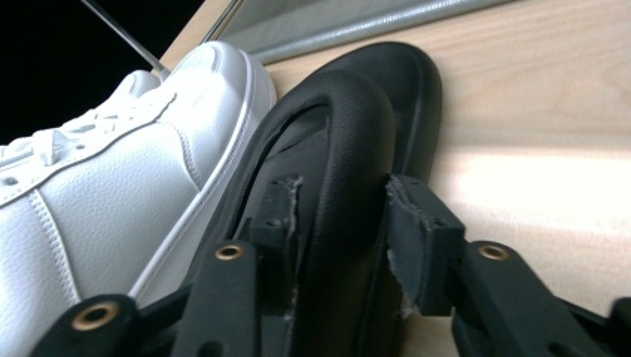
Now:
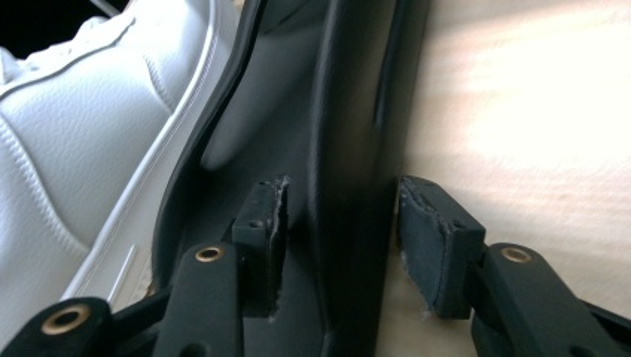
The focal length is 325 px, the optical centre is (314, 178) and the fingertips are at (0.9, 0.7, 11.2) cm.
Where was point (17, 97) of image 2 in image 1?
[60, 178]
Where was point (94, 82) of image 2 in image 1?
[132, 161]
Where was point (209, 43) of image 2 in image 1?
[242, 120]
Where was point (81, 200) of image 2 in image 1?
[103, 281]
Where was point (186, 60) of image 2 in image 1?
[219, 137]
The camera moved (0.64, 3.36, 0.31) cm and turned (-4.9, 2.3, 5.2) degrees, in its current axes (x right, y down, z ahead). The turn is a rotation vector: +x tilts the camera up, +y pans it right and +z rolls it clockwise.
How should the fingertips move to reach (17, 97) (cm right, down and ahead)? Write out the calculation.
Same point in image 1: (60, 178)
Lens distortion: small
Corrected for the turn = (60, 178) rotated by (4.9, -2.3, -5.2) degrees = (38, 174)
Shift in y = 174 − 97 = 77 px
Pixels from centre = 174 − 178 = -4 px
Depth = (focal length × move down − pixels from centre × move ahead) / shift = (325 × 3.36 − (-4) × 0.31) / 77 = (1092 − (-1.24)) / 77 = 1093.24 / 77 = 14.2 cm
Right of the camera ≈ -13.2 cm
Down from the camera ≈ -3.6 cm
From the fingertips = (right, down, depth) − fingertips = (-13.2, -3.6, 14.2) − (0.9, 0.7, 11.2) = (-14.1, -4.3, 3.0) cm
Is that point where the fingertips would close? no
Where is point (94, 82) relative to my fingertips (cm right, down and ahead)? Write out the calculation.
Same point in image 1: (132, 161)
Lens distortion: small
Corrected for the turn = (132, 161) rotated by (4.9, -2.3, -5.2) degrees = (111, 150)
Shift in y = 150 − 82 = 68 px
Pixels from centre = 150 − 178 = -28 px
Depth = (focal length × move down − pixels from centre × move ahead) / shift = (325 × 3.36 − (-28) × 0.31) / 68 = (1092 − (-8.68)) / 68 = 1100.68 / 68 = 16.2 cm
Right of the camera = (x − centre x) × depth / focal length = (94 − 314) × 16.2 / 325 = -11.0 cm
Down from the camera = (y − centre y) × depth / focal length = (82 − 178) × 16.2 / 325 = -4.8 cm
From the fingertips = (right, down, depth) − fingertips = (-11.0, -4.8, 16.2) − (0.9, 0.7, 11.2) = (-11.9, -5.5, 5.0) cm
Is that point where the fingertips would close? no
